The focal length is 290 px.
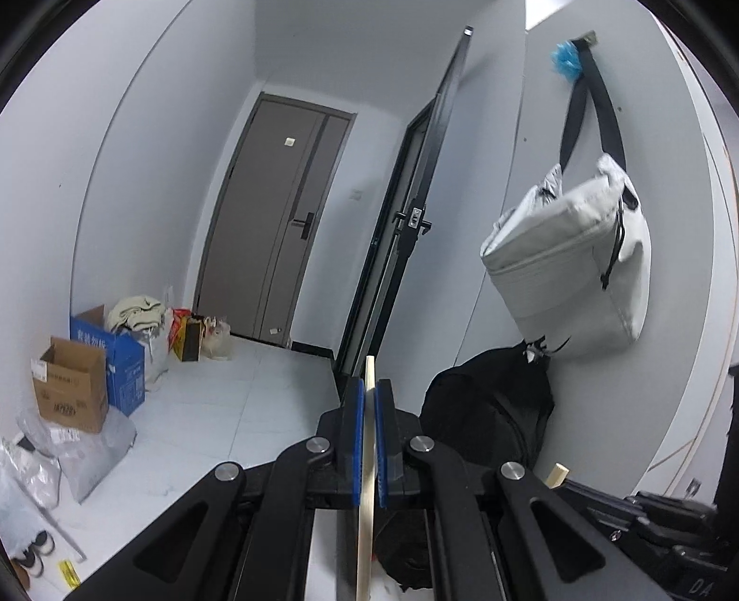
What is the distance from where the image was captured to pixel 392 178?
2.028 m

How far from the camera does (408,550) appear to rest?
33.9cm

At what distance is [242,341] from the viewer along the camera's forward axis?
82.16 inches

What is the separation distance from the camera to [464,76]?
3.501 ft

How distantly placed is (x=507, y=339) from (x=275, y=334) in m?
2.048

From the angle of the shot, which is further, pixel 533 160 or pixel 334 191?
pixel 334 191

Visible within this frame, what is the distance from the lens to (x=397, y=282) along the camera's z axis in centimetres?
82.5

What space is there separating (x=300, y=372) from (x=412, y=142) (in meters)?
1.806

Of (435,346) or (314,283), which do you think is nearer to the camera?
(435,346)

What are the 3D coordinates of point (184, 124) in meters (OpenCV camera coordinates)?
(-0.991, -0.972, 1.128)

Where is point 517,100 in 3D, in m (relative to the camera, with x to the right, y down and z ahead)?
(0.434, -0.594, 0.623)

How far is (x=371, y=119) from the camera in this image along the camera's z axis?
6.851 feet

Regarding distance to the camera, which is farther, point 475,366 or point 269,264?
point 269,264

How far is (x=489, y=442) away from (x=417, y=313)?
2.243 ft

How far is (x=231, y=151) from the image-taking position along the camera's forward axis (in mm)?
1896

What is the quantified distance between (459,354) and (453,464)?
64.9 centimetres

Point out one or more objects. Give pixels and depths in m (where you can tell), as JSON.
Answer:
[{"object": "grey fabric bag", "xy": [576, 263], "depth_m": 0.231}, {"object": "pale wooden chopstick", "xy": [366, 490]}, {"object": "pale floor", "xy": [235, 401], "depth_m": 1.285}, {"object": "grey door", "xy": [278, 216], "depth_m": 2.123}]

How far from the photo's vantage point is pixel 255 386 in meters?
1.494
